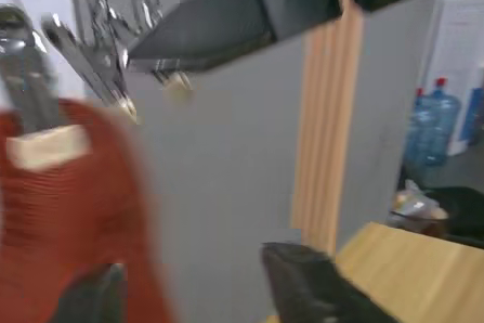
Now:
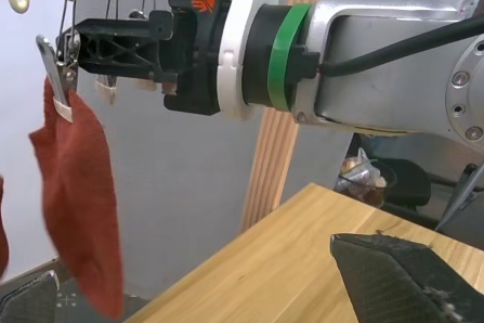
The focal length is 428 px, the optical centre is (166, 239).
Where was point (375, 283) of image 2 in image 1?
on the gripper
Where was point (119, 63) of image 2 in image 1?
moved
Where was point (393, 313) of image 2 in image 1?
on the gripper
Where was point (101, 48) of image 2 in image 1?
moved
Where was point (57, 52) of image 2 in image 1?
moved
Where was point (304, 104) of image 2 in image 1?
moved
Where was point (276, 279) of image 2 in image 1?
out of view
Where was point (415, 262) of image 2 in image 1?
on the gripper
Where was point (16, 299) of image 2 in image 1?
on the gripper
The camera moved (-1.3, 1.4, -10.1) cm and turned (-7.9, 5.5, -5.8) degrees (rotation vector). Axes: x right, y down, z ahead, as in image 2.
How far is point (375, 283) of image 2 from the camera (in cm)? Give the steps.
Match in image 1: it moves with the camera, so can't triangulate
Depth by eye ~ 8.6 cm
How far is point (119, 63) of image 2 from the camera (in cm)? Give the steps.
Match in image 1: it moved, so can't triangulate
Depth by eye ~ 23.5 cm
